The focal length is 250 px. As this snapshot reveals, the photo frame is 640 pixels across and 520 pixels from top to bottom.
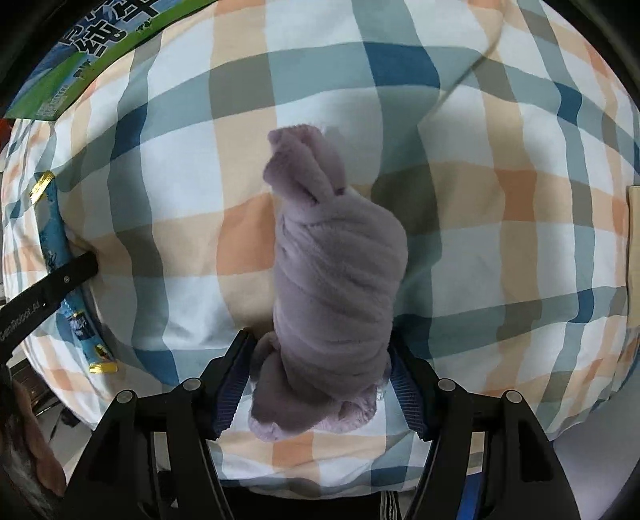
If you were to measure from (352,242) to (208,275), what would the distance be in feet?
0.242

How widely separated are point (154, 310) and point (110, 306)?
46 millimetres

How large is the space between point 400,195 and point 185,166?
9.8 cm

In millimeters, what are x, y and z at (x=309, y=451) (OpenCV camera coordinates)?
(-6, 118, 130)

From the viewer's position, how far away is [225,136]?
0.094 m

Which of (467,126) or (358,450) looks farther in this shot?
(358,450)

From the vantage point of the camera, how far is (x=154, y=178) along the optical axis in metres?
0.100

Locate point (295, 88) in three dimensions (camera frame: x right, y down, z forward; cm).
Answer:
(-1.0, -7.9, 8.6)

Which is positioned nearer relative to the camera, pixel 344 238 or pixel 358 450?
pixel 344 238

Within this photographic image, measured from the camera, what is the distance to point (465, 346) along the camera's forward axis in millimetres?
103

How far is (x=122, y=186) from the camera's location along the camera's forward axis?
0.100 metres

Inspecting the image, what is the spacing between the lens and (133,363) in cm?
12.9

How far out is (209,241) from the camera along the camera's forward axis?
0.343 ft

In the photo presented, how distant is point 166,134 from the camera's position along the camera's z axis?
3.70 inches

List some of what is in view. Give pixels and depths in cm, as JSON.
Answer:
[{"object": "purple fleece roll", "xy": [336, 280], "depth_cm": 7.0}]

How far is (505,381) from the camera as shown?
10.6cm

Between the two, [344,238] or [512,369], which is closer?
[344,238]

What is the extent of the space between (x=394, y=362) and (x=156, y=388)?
157mm
